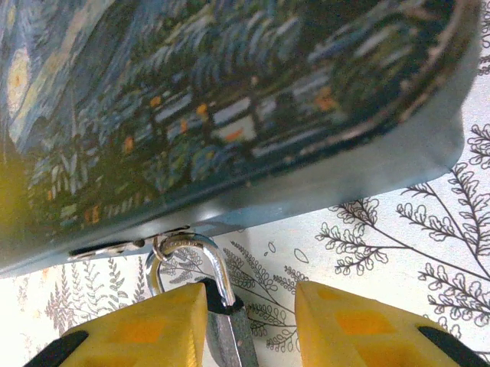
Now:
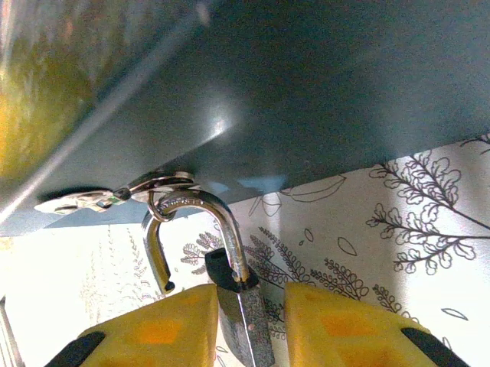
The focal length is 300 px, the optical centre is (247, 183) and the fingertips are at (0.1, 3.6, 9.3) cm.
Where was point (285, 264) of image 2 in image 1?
[253, 272]
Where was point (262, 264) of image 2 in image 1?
[234, 272]
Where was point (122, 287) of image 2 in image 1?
[98, 299]
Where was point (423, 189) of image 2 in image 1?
[355, 213]
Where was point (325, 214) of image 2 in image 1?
[284, 231]
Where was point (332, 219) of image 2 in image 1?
[290, 235]
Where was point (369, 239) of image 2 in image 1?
[317, 250]
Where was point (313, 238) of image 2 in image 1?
[275, 249]
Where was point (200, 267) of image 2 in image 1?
[178, 277]
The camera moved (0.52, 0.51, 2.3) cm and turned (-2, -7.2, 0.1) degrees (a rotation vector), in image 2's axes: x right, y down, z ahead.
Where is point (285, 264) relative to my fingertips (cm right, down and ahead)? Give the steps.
Match in image 1: (253, 272)
Lens distortion: small
Corrected for the turn = (253, 272) rotated by (2, 7.2, -0.1) degrees = (291, 262)
Disparity in x = 291 - 285 = 6 px, too small to triangulate
Depth by eye ≈ 10.3 cm
Right of the camera = (x - centre x) * depth / focal length = (285 - 247) * 10.3 / 300 = 1.3 cm
Down from the camera = (y - centre y) * depth / focal length = (264 - 183) * 10.3 / 300 = 2.8 cm
Offset = (right, down, depth) - fingertips = (1.3, 2.8, 10.3) - (0.1, 3.6, 9.3) = (1.2, -0.8, 1.0) cm
Between the fingers? maybe
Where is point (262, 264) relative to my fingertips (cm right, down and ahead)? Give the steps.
Match in image 1: (234, 272)
Lens distortion: small, but the shift is too small to rely on once the turn is undone
Depth by eye ≈ 11.1 cm
Right of the camera = (x - centre x) * depth / focal length = (262 - 247) * 11.1 / 300 = 0.6 cm
Down from the camera = (y - centre y) * depth / focal length = (264 - 183) * 11.1 / 300 = 3.0 cm
Offset = (right, down, depth) - fingertips = (0.6, 3.0, 11.1) - (0.1, 3.6, 9.3) = (0.5, -0.6, 1.8) cm
Between the fingers? no
